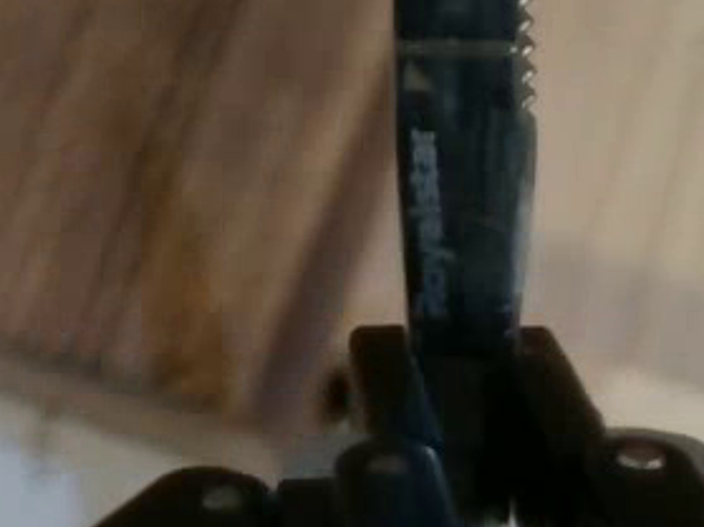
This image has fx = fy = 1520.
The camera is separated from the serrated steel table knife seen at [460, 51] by 169 mm.
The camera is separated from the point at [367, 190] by 376 mm.
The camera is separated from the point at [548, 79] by 498 mm.
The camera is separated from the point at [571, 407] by 157 mm.
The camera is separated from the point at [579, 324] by 484 mm.
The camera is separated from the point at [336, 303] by 371 mm.
